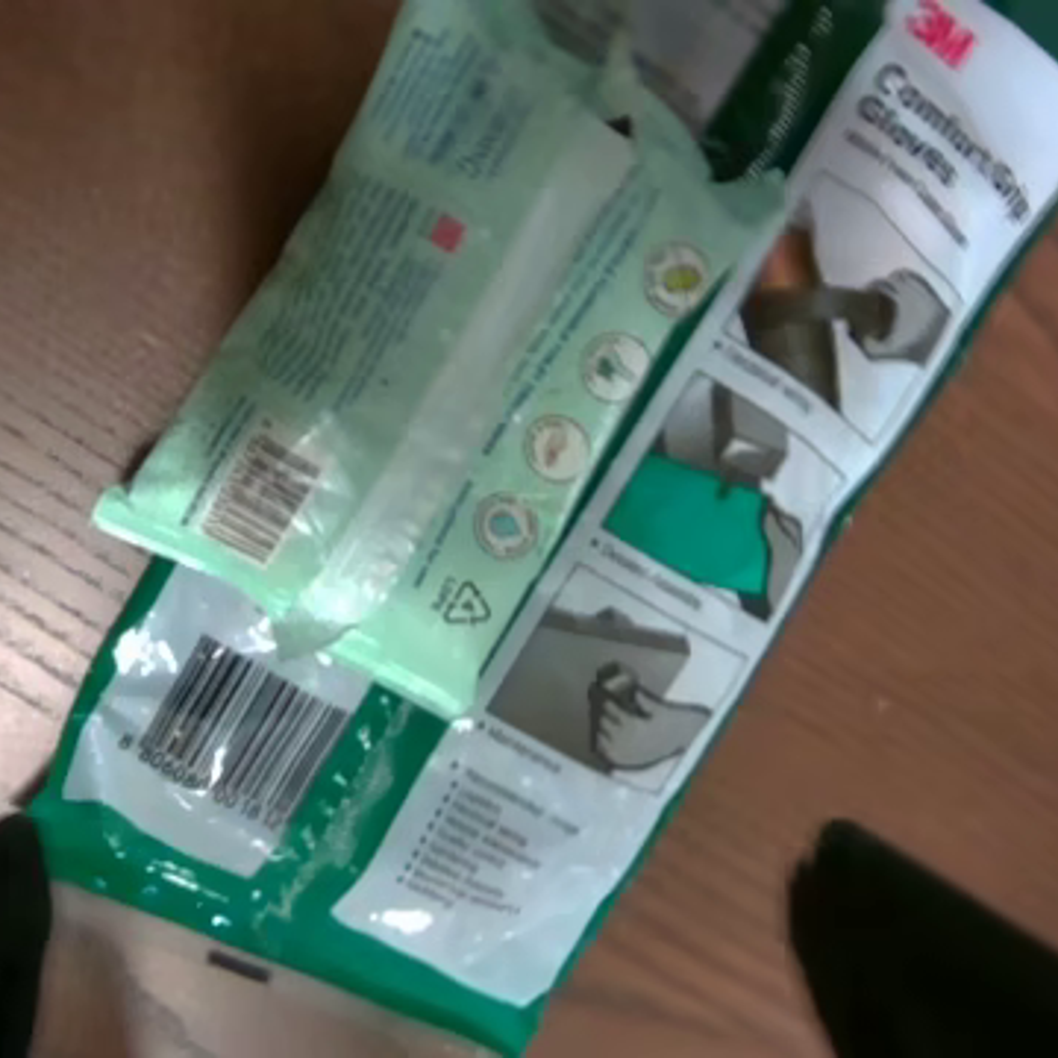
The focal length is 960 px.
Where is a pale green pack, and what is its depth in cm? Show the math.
Pixel: (371, 459)
Edges: (288, 245), (605, 442)
Span in pixels = sqrt((605 - 288)^2 + (442 - 245)^2) = 373 px
Real span: about 6.9 cm
Depth = focal length * real span / span in pixels = 960 * 6.9 / 373 = 17.8 cm
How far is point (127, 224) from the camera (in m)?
0.19
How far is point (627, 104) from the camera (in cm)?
17.0
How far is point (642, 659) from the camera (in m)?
0.21
